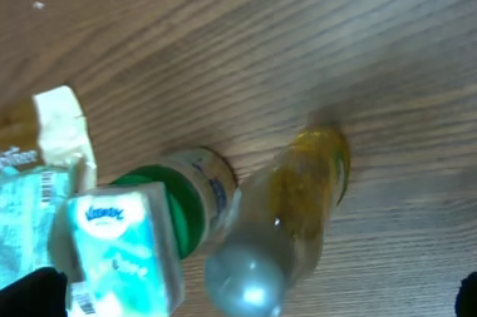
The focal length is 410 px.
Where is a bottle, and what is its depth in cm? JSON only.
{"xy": [266, 256], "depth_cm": 14.2}
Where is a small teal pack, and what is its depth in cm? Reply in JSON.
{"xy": [118, 217], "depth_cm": 22.0}
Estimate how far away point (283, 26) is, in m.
0.285
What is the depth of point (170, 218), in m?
0.236
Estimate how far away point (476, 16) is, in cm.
25.1
